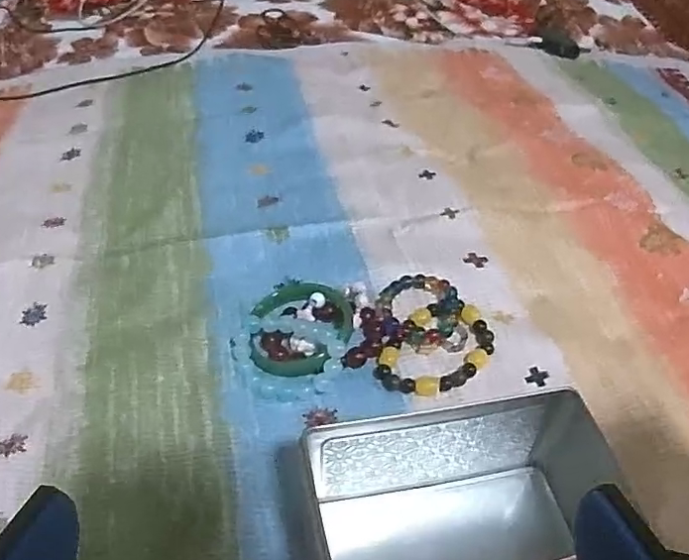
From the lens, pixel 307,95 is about 0.687 m away.
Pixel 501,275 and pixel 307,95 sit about 0.351 m from each other.
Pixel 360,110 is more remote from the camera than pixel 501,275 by 0.208 m.
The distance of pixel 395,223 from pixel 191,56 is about 0.454 m.
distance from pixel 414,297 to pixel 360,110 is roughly 0.308 m
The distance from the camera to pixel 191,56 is 0.777 m.
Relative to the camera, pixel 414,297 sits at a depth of 0.436 m.
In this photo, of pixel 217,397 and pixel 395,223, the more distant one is pixel 395,223.
